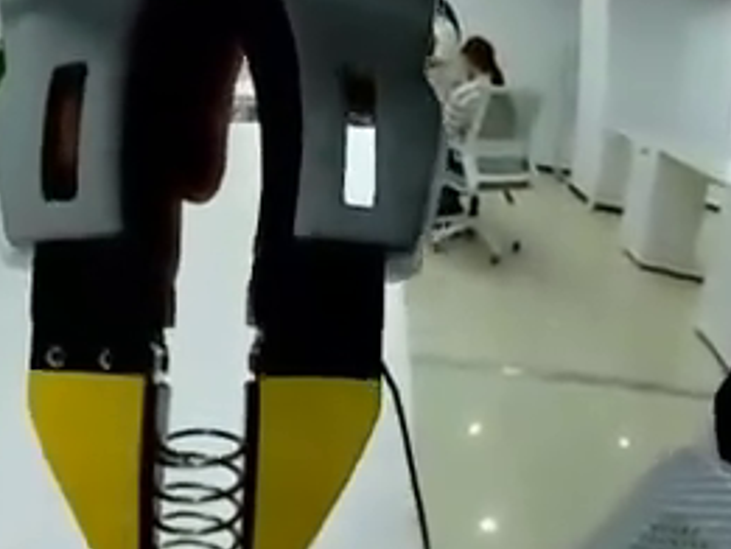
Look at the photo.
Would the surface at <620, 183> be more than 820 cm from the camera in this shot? no
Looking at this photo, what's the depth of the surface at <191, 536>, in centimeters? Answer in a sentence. From the viewpoint of this photo, the surface at <191, 536> is 9.2 cm away.
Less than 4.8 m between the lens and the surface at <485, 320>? yes
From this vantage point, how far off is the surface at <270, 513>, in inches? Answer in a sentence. Along the camera's viewing axis, the surface at <270, 513> is 3.6 in out.
